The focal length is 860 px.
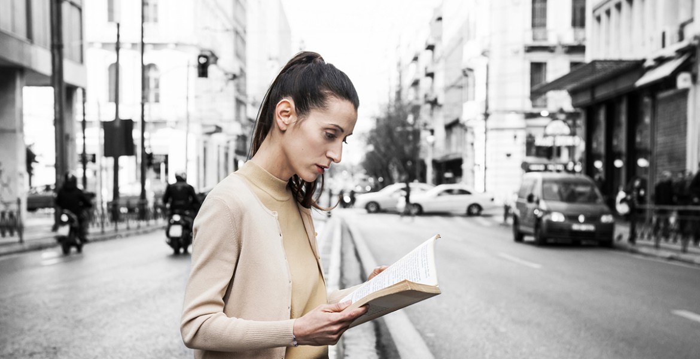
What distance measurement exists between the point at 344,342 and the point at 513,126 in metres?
45.7

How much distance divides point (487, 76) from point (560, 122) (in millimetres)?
22172

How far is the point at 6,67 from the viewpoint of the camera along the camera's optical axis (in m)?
28.1

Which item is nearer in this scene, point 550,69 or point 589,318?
point 589,318

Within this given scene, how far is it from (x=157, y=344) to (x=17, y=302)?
11.1 feet

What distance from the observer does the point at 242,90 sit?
74.9 meters

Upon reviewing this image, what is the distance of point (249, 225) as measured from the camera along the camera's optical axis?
224 cm

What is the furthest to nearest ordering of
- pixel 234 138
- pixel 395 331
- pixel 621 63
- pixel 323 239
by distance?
pixel 234 138 > pixel 621 63 > pixel 323 239 > pixel 395 331

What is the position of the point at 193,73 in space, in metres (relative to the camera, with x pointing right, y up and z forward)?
(-9.47, 6.43, 52.31)

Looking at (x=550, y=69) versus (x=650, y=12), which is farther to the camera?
(x=550, y=69)

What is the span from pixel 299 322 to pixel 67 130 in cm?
3460

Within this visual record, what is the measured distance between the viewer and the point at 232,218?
220 centimetres

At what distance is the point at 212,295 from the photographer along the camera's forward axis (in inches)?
84.2

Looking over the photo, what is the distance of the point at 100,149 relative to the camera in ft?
170

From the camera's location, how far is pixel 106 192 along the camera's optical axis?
51.5 metres

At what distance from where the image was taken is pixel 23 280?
1203 cm

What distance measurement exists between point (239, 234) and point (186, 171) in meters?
49.7

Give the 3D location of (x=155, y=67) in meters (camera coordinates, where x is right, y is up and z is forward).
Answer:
(-11.63, 6.68, 51.75)

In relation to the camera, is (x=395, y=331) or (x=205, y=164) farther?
(x=205, y=164)

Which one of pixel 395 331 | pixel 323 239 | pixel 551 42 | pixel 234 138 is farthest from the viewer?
pixel 234 138

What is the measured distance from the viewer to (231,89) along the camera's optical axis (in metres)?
67.6

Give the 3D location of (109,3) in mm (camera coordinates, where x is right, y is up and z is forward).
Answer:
(-14520, 10650, 52219)

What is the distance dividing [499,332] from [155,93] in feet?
151
